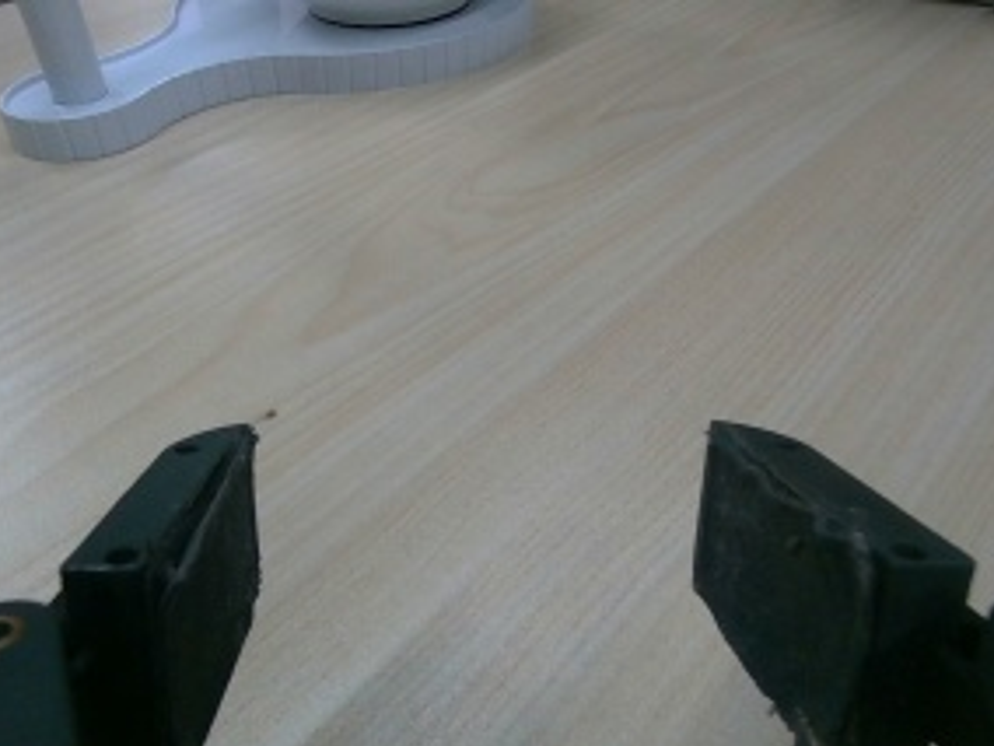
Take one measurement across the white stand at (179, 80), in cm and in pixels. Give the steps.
Actual span ≈ 16.4 cm
Opposite edges: (26, 80), (446, 80)
Span in pixels = 446 - 26 = 420 px
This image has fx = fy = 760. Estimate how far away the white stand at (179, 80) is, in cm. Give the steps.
Distance = focal length * actual span / span in pixels = 760 * 16.4 / 420 = 29.7 cm
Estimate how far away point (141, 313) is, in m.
0.205
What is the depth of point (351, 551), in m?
0.149
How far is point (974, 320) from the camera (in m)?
0.193
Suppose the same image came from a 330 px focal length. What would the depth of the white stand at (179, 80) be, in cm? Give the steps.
Distance = focal length * actual span / span in pixels = 330 * 16.4 / 420 = 12.9 cm
